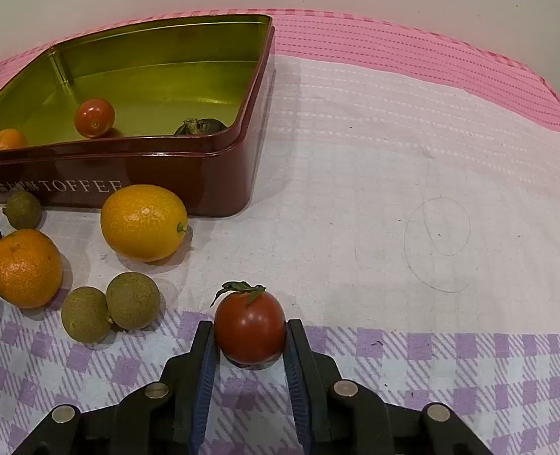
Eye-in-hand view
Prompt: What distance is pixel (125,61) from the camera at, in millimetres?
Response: Approximately 251 millimetres.

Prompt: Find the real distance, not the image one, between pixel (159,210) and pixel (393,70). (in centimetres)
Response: Approximately 26.3 centimetres.

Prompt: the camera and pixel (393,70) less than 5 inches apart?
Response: No.

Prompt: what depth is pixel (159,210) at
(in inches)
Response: Approximately 4.9 inches.

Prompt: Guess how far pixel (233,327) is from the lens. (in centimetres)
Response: Approximately 10.4 centimetres.

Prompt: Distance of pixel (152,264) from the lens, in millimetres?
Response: Approximately 140 millimetres.

